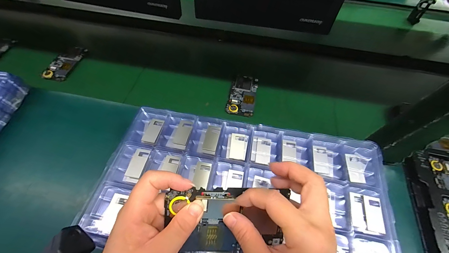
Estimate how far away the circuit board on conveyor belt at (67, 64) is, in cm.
53.4
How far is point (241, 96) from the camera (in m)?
0.485
